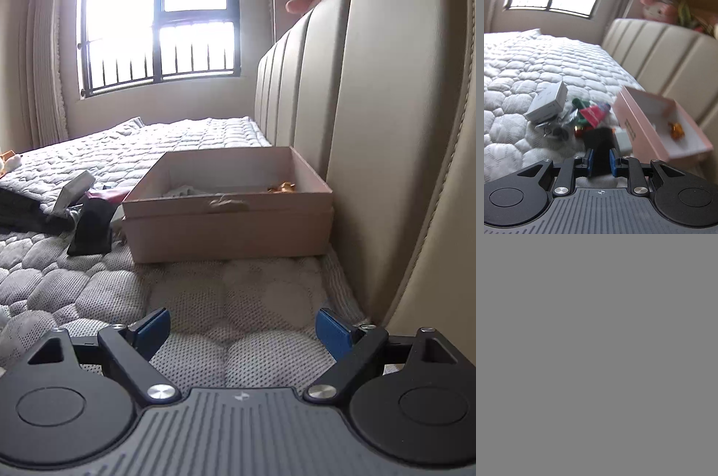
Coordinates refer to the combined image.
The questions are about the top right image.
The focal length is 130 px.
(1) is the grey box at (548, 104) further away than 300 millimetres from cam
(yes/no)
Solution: No.
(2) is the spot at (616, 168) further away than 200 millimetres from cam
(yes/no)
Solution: No.
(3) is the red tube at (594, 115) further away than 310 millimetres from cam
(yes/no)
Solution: No.
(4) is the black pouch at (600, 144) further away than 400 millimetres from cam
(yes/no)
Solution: No.
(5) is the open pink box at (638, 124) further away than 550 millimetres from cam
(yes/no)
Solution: No.
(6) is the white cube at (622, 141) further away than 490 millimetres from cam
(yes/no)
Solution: No.
